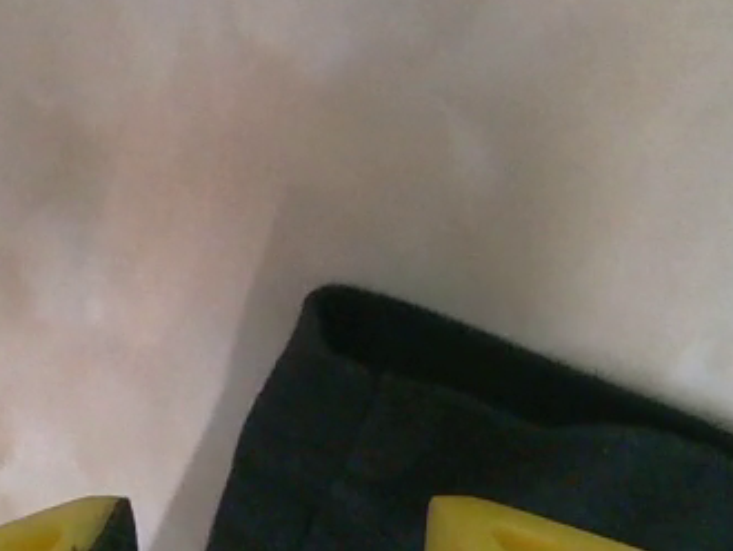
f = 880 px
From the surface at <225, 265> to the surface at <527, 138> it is 0.04 meters.
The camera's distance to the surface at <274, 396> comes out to 0.11 meters.
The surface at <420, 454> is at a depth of 0.11 meters.
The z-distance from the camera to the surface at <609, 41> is 0.09 meters.
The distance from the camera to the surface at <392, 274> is 0.10 meters.
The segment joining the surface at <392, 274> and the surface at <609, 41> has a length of 0.03 meters.
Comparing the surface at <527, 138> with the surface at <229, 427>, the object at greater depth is the surface at <229, 427>.
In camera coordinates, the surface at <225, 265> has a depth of 0.10 meters.
